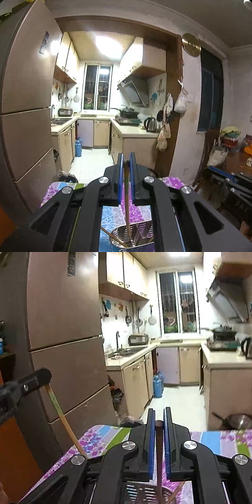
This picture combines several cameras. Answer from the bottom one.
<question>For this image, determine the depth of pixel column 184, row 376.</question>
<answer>Roughly 2824 millimeters.</answer>
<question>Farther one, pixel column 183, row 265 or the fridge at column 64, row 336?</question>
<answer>The farther one is pixel column 183, row 265.</answer>
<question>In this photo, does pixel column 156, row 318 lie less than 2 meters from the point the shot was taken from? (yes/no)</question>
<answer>no</answer>
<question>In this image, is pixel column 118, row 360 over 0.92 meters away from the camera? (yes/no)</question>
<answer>yes</answer>
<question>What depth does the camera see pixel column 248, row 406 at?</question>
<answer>Somewhere near 1221 millimeters.</answer>
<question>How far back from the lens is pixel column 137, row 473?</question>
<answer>I'd say 64 millimeters.</answer>
